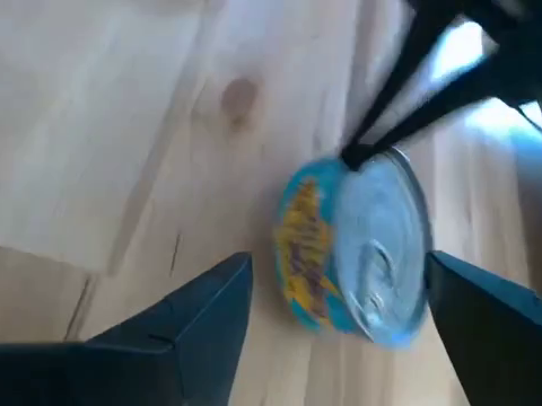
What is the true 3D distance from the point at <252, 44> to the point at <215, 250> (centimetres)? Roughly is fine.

Approximately 12 centimetres

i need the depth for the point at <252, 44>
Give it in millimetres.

Approximately 206 millimetres

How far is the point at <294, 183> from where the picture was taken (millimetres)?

Approximately 154 millimetres

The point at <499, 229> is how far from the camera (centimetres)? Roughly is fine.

Approximately 28 centimetres

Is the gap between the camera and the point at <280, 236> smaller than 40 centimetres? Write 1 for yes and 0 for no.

1

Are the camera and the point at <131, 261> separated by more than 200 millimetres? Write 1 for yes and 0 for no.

0

